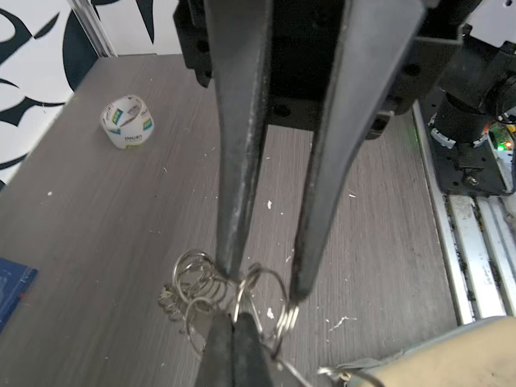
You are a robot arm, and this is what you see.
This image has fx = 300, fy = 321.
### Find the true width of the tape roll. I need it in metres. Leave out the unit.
0.082

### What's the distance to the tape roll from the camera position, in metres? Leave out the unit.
0.580

